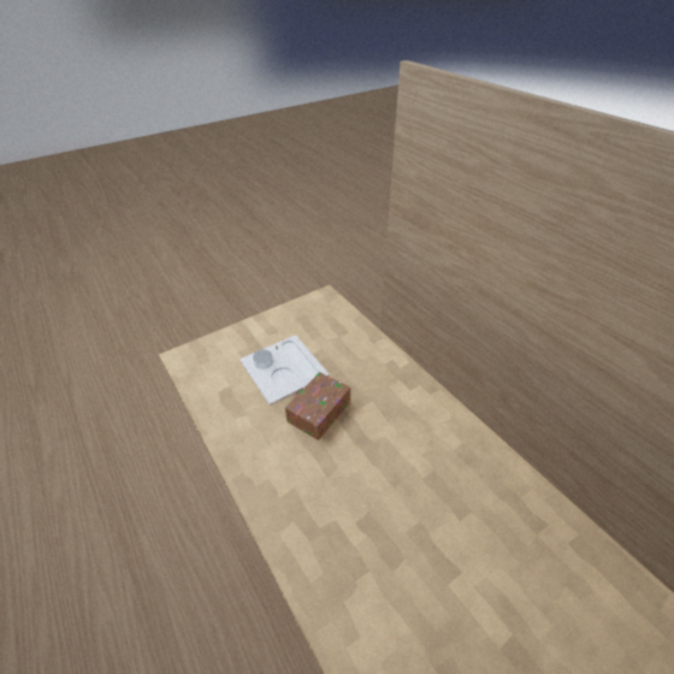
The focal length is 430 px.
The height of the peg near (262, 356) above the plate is 1.9 centimetres.
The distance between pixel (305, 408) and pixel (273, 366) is 18.8 centimetres.
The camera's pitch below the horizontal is 43°.
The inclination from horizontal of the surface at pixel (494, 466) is 0°.
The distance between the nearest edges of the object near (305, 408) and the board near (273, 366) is 1.2 centimetres.
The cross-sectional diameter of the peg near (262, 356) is 4.9 centimetres.
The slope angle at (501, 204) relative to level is 90°.
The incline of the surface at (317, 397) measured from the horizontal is 0°.
